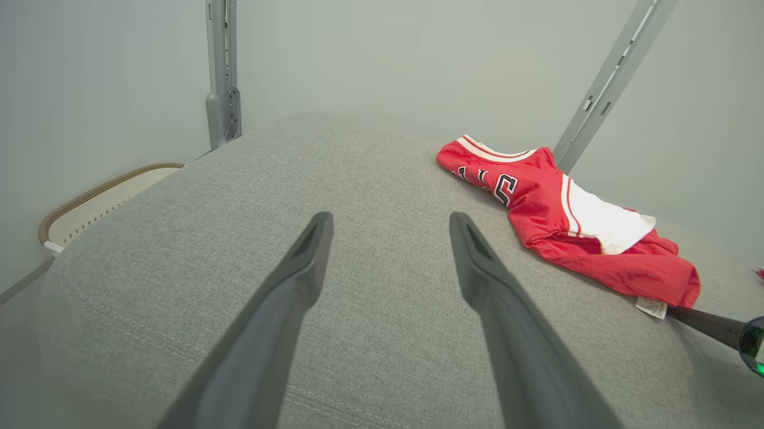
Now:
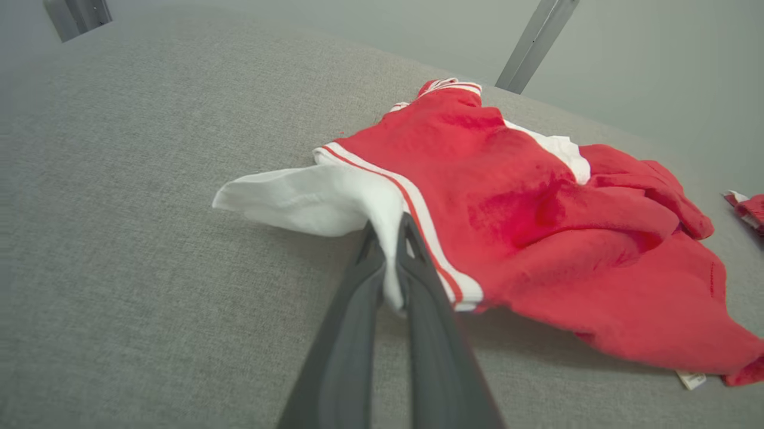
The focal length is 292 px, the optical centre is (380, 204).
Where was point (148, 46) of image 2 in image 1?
[317, 138]
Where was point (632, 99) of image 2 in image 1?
[666, 190]
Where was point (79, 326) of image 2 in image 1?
[326, 289]
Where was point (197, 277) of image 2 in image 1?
[385, 271]
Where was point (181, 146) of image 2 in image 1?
[358, 199]
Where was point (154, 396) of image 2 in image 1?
[371, 332]
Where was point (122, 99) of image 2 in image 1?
[315, 169]
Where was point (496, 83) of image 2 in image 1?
hidden
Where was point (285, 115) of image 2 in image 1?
[411, 186]
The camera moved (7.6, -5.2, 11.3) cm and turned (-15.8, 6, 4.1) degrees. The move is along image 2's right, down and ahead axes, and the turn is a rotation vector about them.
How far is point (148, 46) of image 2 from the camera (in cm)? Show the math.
In image 1: (317, 138)
Lens distortion: too large to triangulate
Depth ~ 27.5 cm
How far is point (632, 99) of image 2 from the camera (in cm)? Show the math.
In image 1: (666, 190)
Lens distortion: too large to triangulate
Depth ~ 69.9 cm
